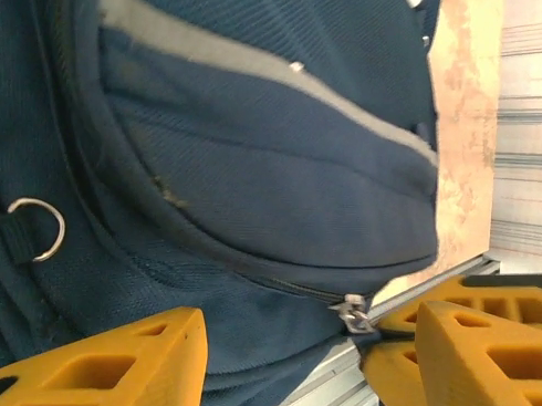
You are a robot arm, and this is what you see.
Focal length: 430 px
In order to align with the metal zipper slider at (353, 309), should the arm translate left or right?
Right.

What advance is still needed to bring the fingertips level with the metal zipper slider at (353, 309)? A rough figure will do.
About 3 cm.

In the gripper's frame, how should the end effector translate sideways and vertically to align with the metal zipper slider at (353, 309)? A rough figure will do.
Right: 1 cm; down: 3 cm.

